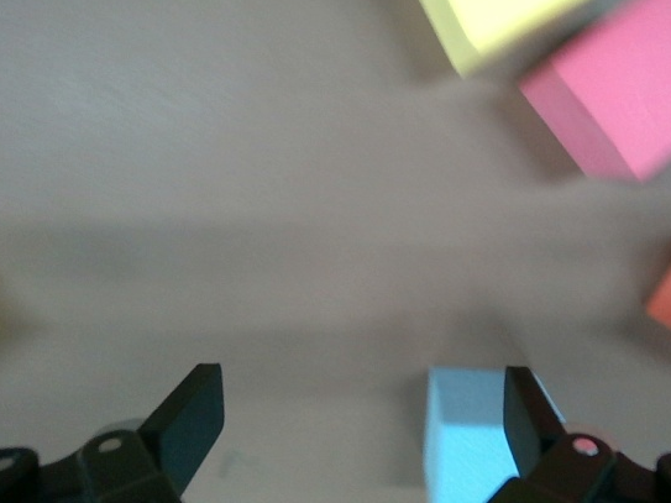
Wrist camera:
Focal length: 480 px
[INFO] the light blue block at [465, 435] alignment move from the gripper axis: 4.2 cm to the right / 4.2 cm down
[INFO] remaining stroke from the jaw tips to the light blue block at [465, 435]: 4.6 cm
